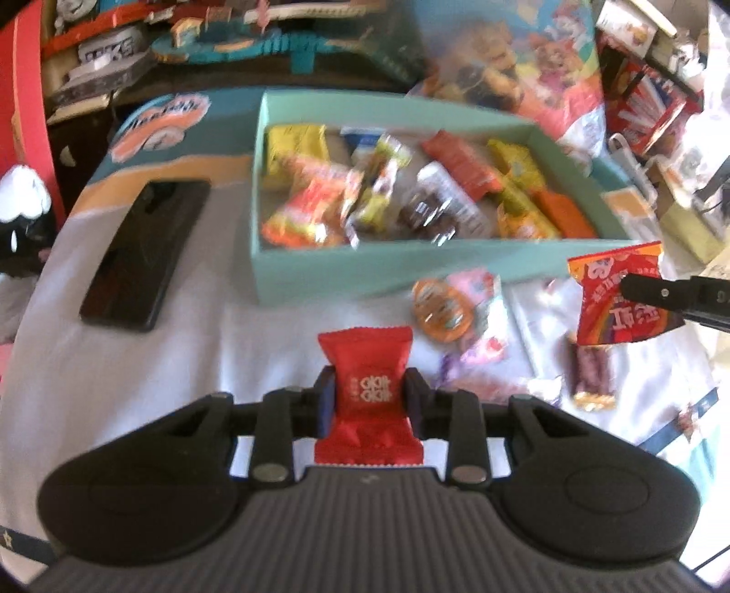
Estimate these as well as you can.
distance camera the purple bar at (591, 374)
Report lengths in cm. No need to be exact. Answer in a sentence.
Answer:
The camera is separated from the purple bar at (591, 374) by 24 cm.
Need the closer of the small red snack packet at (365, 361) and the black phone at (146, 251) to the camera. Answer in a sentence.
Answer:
Measured from the camera, the closer of the small red snack packet at (365, 361) and the black phone at (146, 251) is the small red snack packet.
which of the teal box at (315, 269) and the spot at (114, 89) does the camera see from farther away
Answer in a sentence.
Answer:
Of the teal box at (315, 269) and the spot at (114, 89), the one farther from the camera is the spot at (114, 89).
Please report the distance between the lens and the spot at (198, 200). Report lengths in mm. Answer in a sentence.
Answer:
The distance between the lens and the spot at (198, 200) is 274 mm.
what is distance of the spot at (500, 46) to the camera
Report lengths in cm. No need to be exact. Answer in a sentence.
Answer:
Measured from the camera, the spot at (500, 46) is 41 cm away.
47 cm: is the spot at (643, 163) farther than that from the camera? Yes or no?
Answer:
Yes
